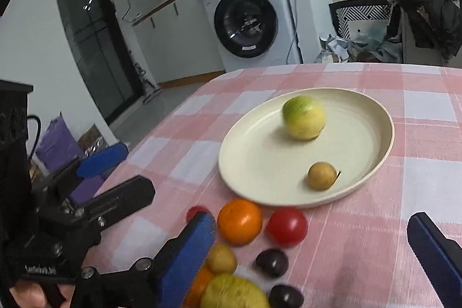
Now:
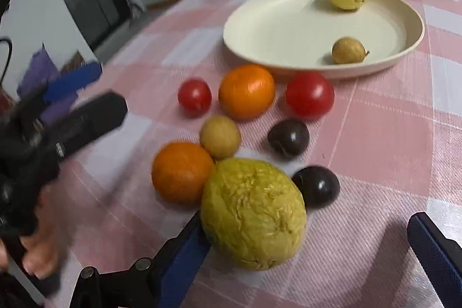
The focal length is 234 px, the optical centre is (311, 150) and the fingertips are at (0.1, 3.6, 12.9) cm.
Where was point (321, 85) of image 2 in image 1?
[296, 218]
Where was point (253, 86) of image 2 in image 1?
[243, 220]
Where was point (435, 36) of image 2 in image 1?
[412, 132]
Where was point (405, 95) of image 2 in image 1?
[375, 210]
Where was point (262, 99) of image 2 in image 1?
[251, 230]
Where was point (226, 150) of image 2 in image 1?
[224, 270]
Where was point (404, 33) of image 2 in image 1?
[378, 140]
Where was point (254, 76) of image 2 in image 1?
[243, 211]
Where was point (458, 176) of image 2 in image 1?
[417, 281]
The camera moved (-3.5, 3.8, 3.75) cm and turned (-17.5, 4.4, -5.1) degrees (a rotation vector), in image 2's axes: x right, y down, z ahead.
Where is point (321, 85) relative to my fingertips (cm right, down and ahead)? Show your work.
In image 1: (296, 218)
Lens distortion: too large to triangulate
Depth by eye ≈ 14.1 cm
Right of the camera = (x − centre x) × depth ÷ focal length = (321 − 311) × 14.1 ÷ 234 = 0.6 cm
Down from the camera = (y − centre y) × depth ÷ focal length = (85 − 150) × 14.1 ÷ 234 = -3.9 cm
From the fingertips = (right, down, depth) − fingertips = (0.6, -3.9, 14.1) − (0.1, 3.6, 12.9) = (0.5, -7.5, 1.2) cm
Between the fingers? no
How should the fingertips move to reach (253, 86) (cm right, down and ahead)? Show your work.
In image 1: (243, 220)
Lens distortion: too large to triangulate
Depth by eye ≈ 14.3 cm
Right of the camera ≈ -3.7 cm
Down from the camera ≈ -4.1 cm
From the fingertips = (right, down, depth) − fingertips = (-3.7, -4.1, 14.3) − (0.1, 3.6, 12.9) = (-3.8, -7.7, 1.4) cm
Between the fingers? no
